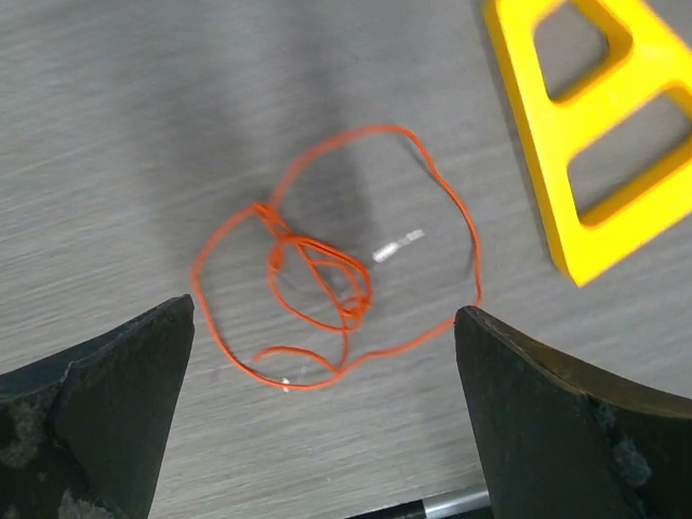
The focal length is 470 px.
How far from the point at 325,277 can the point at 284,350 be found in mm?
43

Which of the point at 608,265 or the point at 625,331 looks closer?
the point at 608,265

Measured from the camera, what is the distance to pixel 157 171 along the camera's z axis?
196mm

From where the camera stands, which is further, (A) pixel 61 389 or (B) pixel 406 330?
(B) pixel 406 330

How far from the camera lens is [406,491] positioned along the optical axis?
0.263 m

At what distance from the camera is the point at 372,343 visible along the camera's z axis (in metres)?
0.230

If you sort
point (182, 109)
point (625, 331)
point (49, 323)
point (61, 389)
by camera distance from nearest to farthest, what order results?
point (61, 389)
point (182, 109)
point (49, 323)
point (625, 331)

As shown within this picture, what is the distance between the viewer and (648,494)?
64mm

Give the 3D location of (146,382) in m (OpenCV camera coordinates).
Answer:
(-0.049, 0.030, 0.113)

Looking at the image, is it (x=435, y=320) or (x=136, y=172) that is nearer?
(x=136, y=172)

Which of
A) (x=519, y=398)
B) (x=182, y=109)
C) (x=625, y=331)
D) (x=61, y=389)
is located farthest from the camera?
(x=625, y=331)

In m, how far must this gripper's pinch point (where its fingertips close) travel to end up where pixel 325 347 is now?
0.084

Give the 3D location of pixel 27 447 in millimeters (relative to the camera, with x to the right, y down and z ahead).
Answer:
(-48, 28, 68)

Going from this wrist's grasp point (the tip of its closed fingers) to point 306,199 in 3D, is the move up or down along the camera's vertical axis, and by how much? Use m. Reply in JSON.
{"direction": "up", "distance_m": 0.044}

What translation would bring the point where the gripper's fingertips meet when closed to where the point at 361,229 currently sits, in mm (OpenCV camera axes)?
(15, -31, 62)

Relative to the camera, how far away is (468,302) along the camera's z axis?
0.744 feet

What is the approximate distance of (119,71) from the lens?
0.600 ft

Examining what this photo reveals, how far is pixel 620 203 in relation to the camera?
0.204 meters

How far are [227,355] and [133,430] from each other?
0.400 feet

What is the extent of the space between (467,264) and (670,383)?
0.445 feet

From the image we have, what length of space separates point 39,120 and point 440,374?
0.706 feet

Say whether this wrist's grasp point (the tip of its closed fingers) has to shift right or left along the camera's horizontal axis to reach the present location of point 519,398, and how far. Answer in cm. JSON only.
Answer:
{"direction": "right", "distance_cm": 4.5}

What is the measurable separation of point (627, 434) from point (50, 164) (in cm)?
21.7

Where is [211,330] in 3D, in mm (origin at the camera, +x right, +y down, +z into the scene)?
(-65, 34, 222)

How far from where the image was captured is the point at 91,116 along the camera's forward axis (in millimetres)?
187

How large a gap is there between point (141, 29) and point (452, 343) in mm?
194

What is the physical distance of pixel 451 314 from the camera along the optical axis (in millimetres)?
228
